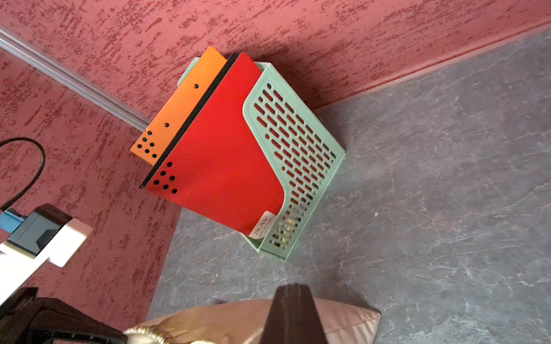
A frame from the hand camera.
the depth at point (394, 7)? about 17.9 inches
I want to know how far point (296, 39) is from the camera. about 21.4 inches
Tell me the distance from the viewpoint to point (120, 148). about 33.0 inches
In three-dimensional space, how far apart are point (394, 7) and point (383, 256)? about 16.5 inches
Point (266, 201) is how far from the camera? about 20.1 inches
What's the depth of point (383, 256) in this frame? about 17.4 inches
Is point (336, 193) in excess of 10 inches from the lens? yes
